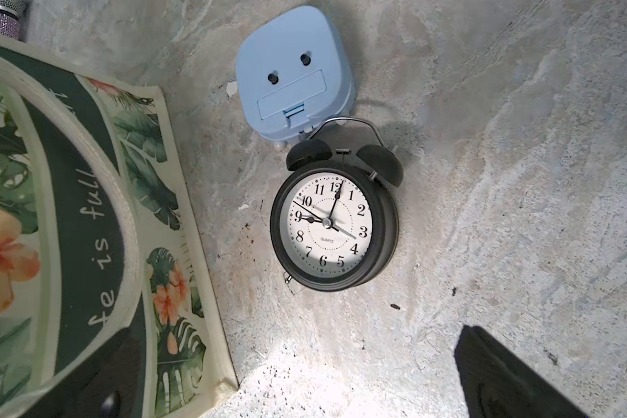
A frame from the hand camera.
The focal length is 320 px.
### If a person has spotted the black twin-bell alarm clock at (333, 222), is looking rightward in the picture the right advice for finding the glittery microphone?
No

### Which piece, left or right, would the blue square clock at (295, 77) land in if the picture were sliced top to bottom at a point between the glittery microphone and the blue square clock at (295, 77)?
Right

